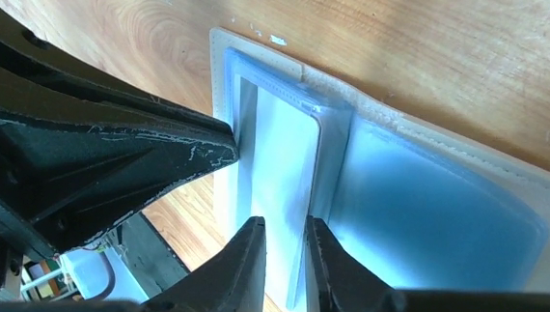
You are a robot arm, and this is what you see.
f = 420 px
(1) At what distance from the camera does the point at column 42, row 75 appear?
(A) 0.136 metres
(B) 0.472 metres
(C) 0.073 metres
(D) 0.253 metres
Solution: (A)
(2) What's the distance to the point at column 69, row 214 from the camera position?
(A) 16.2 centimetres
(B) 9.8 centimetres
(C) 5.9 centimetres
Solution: (A)
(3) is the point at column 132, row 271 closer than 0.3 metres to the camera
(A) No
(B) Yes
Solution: (A)
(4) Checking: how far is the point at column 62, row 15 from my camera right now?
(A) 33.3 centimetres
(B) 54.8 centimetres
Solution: (A)
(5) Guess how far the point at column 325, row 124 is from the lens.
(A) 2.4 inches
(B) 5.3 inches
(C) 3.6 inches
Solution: (B)
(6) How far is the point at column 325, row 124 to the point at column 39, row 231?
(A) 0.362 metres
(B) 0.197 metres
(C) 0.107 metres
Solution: (C)
